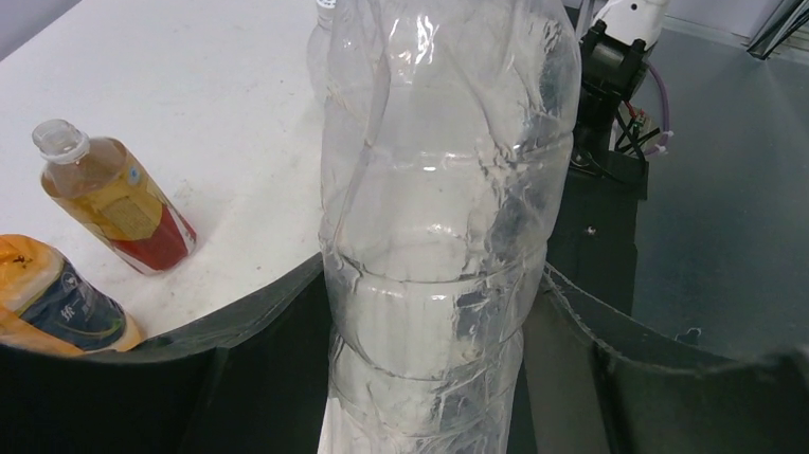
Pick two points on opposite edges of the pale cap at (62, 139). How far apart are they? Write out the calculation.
Real span ~ 3.1 cm
Opposite edges: (44, 158), (75, 127)
Apparent span = sqrt((75 - 44)**2 + (158 - 127)**2) = 44 px
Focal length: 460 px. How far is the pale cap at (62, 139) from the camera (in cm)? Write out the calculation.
Depth = focal length * real span / apparent span = 460 * 3.1 / 44 = 32.4 cm
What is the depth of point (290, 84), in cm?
63.0
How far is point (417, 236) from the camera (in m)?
0.091
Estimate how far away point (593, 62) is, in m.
0.516
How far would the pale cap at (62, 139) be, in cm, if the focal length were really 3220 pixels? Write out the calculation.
Depth = focal length * real span / apparent span = 3220 * 3.1 / 44 = 226.9 cm
